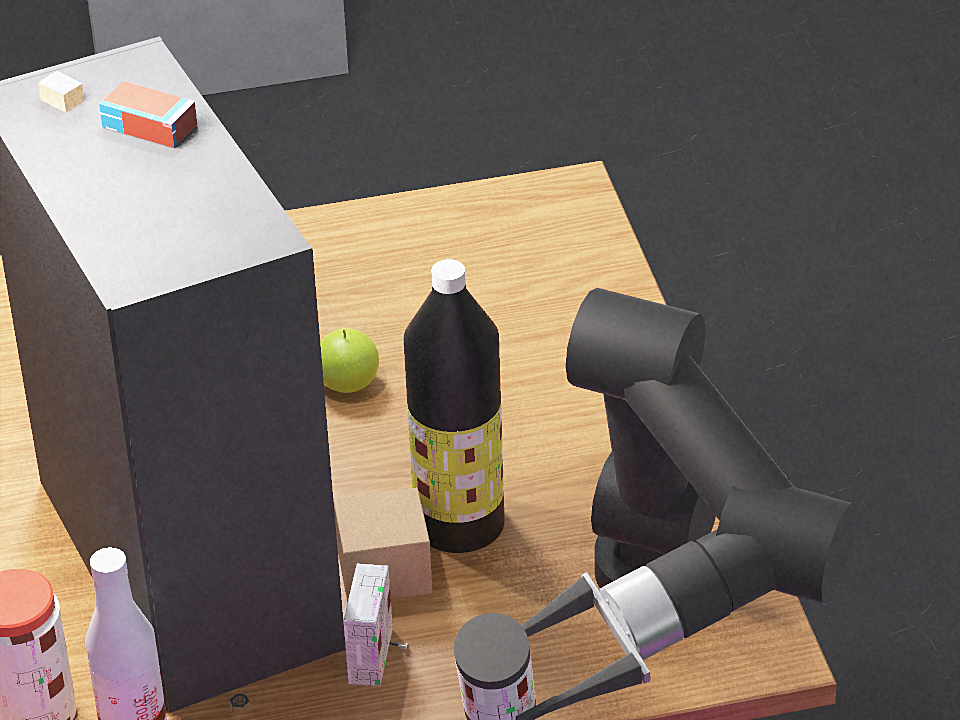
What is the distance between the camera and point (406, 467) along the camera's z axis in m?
2.81

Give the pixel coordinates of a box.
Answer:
[385, 539]

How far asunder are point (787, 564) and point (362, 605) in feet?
1.39

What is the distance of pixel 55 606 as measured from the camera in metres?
2.49

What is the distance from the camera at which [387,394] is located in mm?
2901

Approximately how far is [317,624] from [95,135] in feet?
1.61

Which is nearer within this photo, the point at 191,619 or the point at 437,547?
the point at 191,619

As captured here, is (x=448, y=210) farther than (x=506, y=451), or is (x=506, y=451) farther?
(x=448, y=210)

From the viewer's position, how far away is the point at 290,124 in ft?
14.88

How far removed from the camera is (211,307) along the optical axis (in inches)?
91.03

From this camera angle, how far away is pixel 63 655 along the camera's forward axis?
2.51m

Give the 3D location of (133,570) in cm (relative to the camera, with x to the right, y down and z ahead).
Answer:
(-30.6, 18.6, 250.2)

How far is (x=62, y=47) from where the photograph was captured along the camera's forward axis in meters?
4.72

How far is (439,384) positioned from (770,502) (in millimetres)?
379

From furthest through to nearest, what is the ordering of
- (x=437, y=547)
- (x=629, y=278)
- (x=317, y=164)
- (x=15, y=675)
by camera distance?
(x=317, y=164) > (x=629, y=278) > (x=437, y=547) > (x=15, y=675)

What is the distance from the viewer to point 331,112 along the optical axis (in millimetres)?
4557

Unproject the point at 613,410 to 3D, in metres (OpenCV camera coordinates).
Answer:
(0.117, 0.044, 2.479)

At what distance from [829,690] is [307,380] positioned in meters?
0.57
